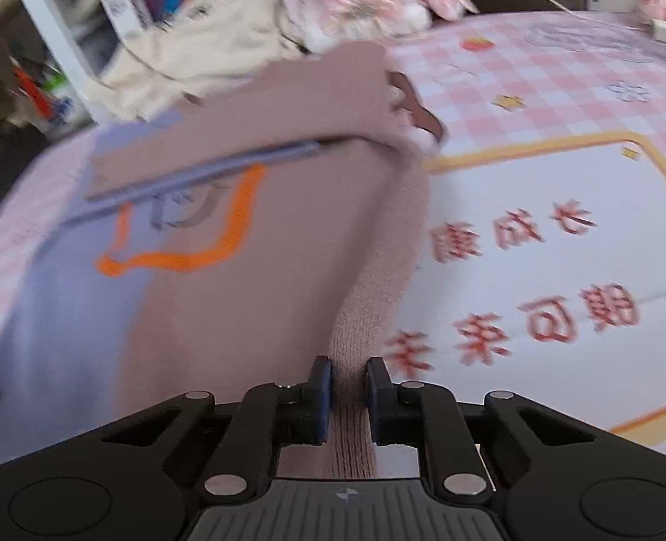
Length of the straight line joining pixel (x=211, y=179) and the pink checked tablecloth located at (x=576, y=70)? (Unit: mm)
About 356 millimeters apart.

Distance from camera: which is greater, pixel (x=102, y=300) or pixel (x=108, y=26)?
I think pixel (x=108, y=26).

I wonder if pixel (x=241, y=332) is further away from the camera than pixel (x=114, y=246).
No.

